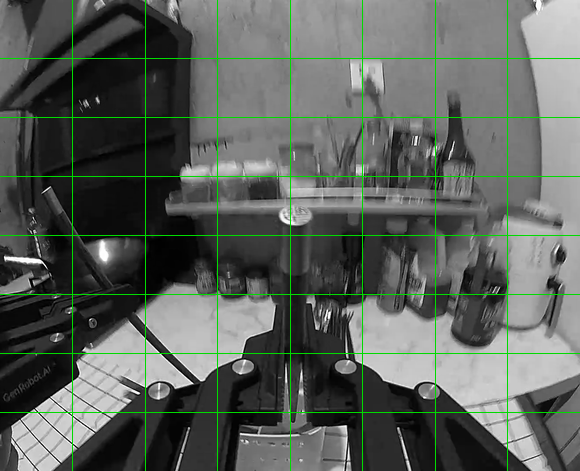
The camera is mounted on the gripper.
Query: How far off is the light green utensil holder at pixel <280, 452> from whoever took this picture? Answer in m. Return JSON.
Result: {"answer_m": 0.223}
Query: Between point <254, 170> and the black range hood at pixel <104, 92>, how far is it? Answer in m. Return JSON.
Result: {"answer_m": 0.664}
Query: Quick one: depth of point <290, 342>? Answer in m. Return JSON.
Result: {"answer_m": 0.095}
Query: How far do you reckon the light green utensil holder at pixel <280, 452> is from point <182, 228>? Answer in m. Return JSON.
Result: {"answer_m": 0.710}
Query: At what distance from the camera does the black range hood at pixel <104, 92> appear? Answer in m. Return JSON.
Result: {"answer_m": 0.683}
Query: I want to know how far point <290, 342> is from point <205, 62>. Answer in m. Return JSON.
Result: {"answer_m": 0.851}
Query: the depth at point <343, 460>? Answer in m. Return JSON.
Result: {"answer_m": 0.269}
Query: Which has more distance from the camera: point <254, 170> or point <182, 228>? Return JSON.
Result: {"answer": "point <182, 228>"}
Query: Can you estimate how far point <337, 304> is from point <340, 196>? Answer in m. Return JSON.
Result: {"answer_m": 0.269}
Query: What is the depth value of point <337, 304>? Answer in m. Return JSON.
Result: {"answer_m": 0.662}
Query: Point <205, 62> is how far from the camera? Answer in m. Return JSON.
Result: {"answer_m": 0.673}
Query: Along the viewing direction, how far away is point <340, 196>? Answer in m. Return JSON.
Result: {"answer_m": 0.595}
